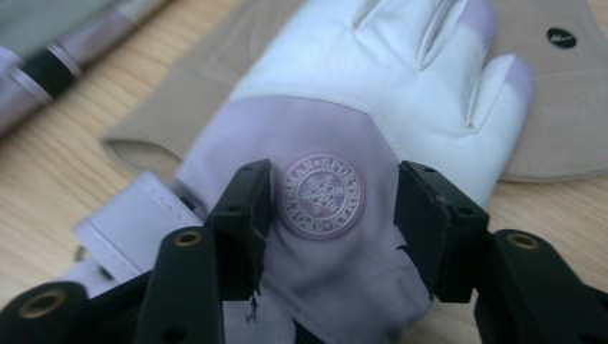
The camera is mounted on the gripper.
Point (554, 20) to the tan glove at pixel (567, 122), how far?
about 6.6 cm
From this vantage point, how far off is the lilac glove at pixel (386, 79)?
about 11.3 cm
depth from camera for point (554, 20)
about 16.3 cm
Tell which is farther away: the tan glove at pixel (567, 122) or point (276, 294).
the tan glove at pixel (567, 122)
